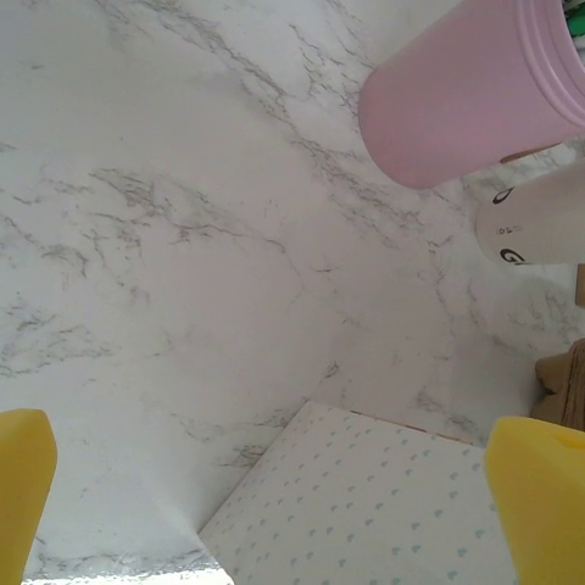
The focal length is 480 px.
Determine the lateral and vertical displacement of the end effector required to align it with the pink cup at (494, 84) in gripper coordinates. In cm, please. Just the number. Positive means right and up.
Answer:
12.3, 4.5
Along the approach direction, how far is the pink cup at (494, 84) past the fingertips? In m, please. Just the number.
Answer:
0.223
